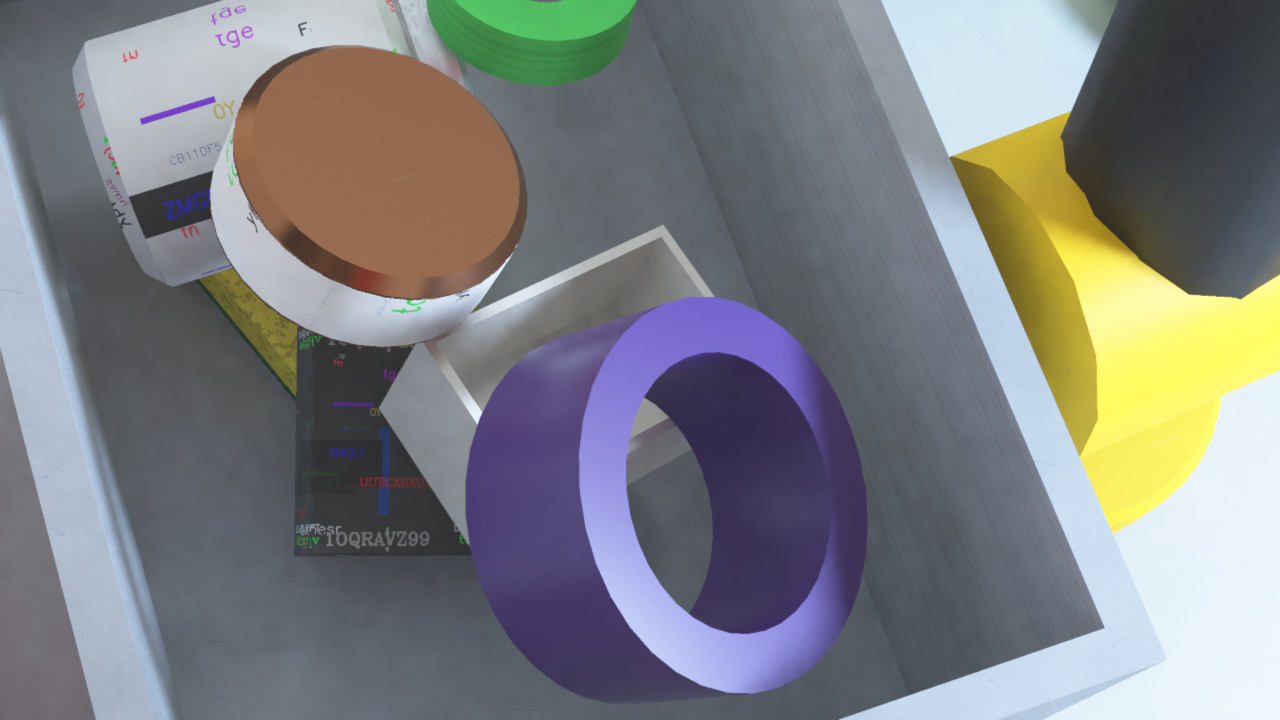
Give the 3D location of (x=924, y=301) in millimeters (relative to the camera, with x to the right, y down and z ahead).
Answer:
(82, -17, 535)

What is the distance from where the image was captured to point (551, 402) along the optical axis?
1.573 feet

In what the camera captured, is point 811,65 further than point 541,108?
No

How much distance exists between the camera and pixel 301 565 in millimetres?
625

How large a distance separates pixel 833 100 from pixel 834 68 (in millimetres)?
11

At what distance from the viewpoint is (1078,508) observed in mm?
491

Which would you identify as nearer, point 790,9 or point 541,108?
point 790,9

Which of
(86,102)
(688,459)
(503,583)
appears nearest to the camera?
(503,583)

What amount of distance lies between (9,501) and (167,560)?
5.7 cm

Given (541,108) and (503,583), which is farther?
(541,108)

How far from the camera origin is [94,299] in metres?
0.647

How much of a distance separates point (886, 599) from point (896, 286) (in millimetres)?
134

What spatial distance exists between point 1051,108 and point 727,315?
28.0 centimetres

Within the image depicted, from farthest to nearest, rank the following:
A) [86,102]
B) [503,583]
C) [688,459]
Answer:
[688,459] > [86,102] > [503,583]

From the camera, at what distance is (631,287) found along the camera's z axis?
60.9 centimetres

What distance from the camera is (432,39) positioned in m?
0.563

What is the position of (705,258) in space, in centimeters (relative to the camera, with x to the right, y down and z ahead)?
(2.4, -3.8, 68.6)

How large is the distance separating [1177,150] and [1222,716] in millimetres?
260

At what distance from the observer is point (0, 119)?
1.701 ft

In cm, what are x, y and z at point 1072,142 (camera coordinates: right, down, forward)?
(12.4, -6.2, 52.9)

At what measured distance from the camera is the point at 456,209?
20.16 inches

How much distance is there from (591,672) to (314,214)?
14.2 centimetres

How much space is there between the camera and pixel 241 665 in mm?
610
